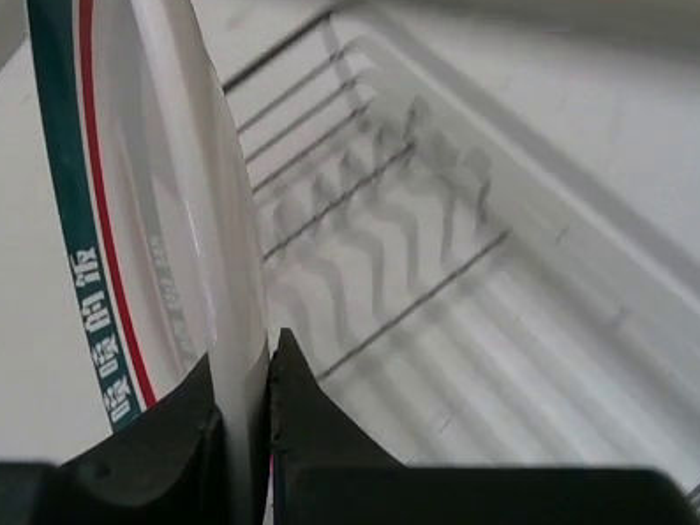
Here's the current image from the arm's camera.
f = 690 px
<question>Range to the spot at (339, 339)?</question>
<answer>Its depth is about 0.520 m.</answer>
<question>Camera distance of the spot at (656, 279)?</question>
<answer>Its depth is about 0.485 m.</answer>
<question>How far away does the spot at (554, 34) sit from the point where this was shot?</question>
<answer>Depth: 0.600 m.</answer>
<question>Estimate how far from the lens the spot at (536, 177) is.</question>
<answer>About 0.542 m.</answer>
